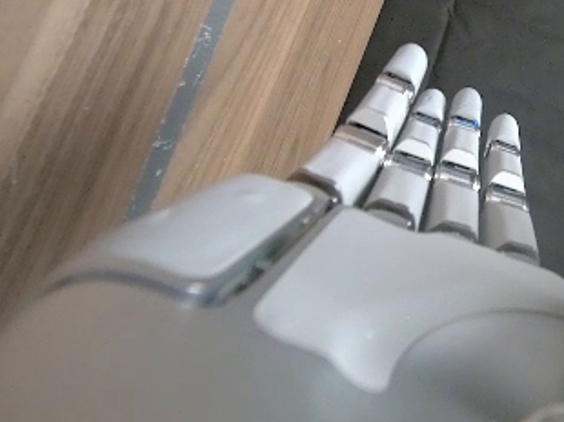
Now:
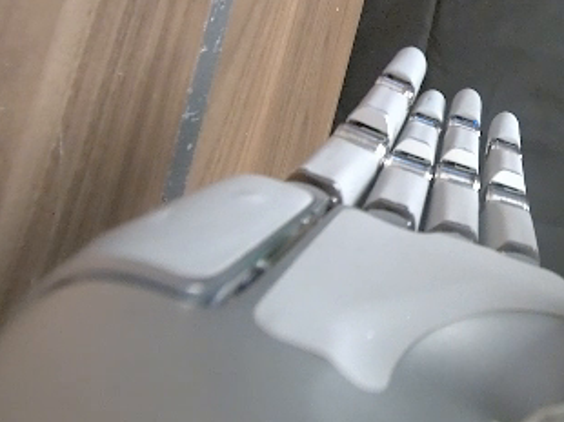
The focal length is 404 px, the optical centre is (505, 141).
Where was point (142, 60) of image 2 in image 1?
[113, 95]
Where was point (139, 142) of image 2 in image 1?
[101, 170]
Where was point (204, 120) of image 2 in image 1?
[177, 148]
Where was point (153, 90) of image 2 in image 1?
[122, 121]
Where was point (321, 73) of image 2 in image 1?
[316, 101]
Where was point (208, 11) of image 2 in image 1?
[191, 49]
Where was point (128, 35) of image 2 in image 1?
[98, 73]
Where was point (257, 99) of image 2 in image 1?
[240, 126]
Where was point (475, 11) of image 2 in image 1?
[479, 53]
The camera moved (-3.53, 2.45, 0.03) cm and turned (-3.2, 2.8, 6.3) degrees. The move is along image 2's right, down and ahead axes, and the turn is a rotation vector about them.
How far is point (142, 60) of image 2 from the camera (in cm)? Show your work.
Same point in image 1: (113, 95)
Lens distortion: small, but non-square pixels can throw off triangulation
Estimated depth ≈ 18.6 cm
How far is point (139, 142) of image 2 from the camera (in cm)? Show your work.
Same point in image 1: (101, 170)
Lens distortion: small
With the camera's turn undone = (101, 170) rotated by (3.2, -2.8, -6.3) degrees = (67, 196)
Disparity in x = 67 - 139 = -72 px
Pixels from centre = 67 - 505 = -438 px
Depth = (focal length · move right - pixels from centre · move ahead) / disparity = (404 · (-3.53) - (-438) · 0.03) / (-72) = (-1426.12 - (-13.14)) / (-72) = -1412.98 / (-72) = 19.6 cm
